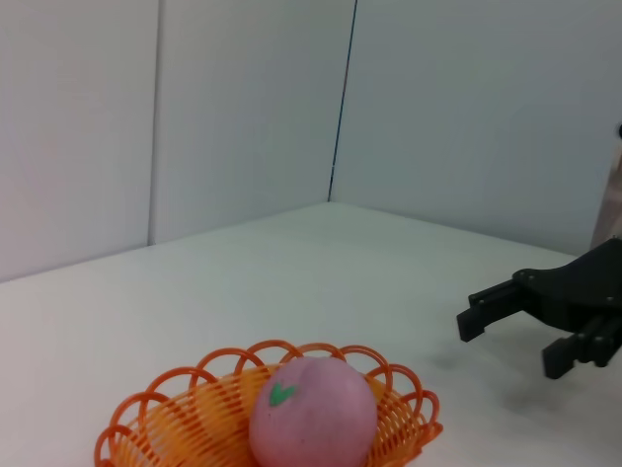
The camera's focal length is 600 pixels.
Which of pixel (555, 22) or the basket at (399, 425) is the shorter distance from the camera? Answer: the basket at (399, 425)
Which is at less depth: pixel (409, 365) or pixel (535, 85)? Answer: pixel (409, 365)
Next, the distance between the basket at (399, 425) and pixel (555, 22). Answer: 24.6 inches
